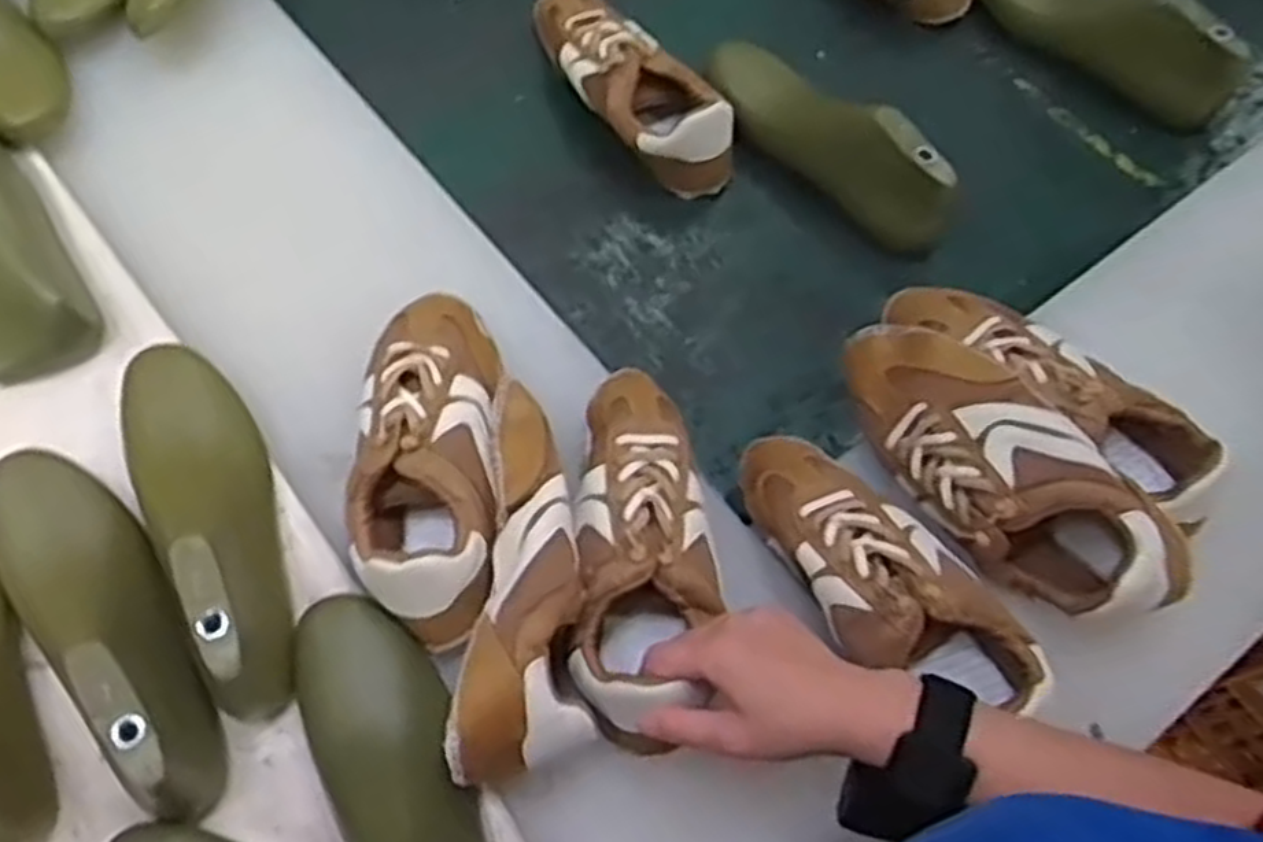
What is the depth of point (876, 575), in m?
0.58
